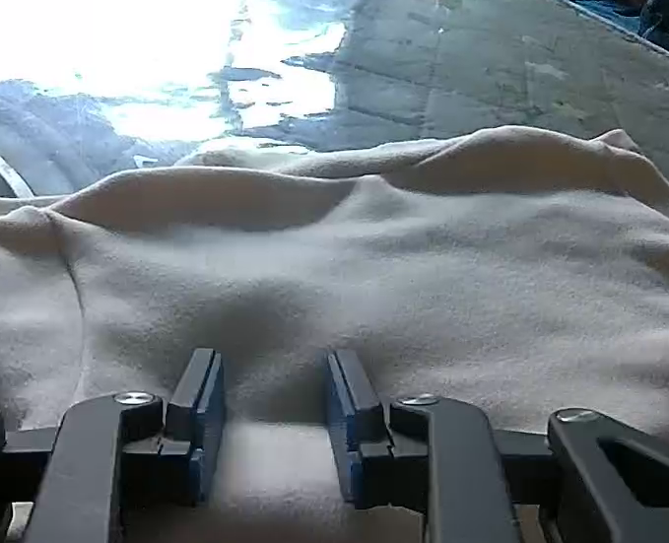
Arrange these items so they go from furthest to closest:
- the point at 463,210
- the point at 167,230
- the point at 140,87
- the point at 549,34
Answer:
the point at 549,34, the point at 140,87, the point at 463,210, the point at 167,230

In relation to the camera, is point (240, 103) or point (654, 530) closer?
point (654, 530)

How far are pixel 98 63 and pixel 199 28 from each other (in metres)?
0.077

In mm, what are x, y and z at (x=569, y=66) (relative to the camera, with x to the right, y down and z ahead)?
(155, -129, 447)

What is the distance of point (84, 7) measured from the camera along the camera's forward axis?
40.0 cm

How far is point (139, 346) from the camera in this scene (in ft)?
0.541

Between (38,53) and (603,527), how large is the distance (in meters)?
0.354

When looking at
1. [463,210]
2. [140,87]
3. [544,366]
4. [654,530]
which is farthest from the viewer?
[140,87]

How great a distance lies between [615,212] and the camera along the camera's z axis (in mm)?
252

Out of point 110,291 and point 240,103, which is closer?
point 110,291

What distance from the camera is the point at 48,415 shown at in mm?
140

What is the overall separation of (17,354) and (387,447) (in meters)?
0.088

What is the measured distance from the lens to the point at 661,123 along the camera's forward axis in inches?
15.82

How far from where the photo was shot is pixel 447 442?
97 millimetres

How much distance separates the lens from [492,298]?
20.3 centimetres

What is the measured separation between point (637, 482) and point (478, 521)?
0.027 m

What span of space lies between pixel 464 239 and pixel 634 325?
0.194 feet

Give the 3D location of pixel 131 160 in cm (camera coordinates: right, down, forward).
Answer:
(-7.9, -4.3, 27.8)

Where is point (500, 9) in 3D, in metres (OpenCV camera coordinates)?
(0.129, -0.196, 0.522)

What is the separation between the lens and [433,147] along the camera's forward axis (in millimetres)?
265

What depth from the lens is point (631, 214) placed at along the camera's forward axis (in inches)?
9.97

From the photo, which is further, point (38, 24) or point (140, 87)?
point (38, 24)

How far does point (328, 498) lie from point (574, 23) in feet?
1.645
